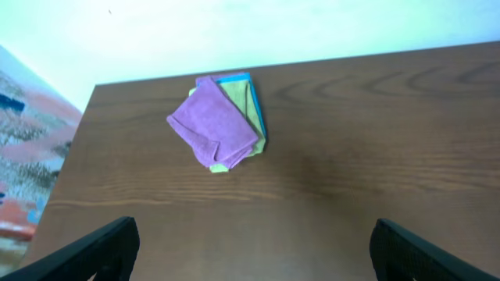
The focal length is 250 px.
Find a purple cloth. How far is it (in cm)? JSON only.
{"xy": [207, 121], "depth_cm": 47.8}
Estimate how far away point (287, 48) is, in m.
0.64
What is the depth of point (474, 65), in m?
0.56
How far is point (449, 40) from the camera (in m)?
0.61
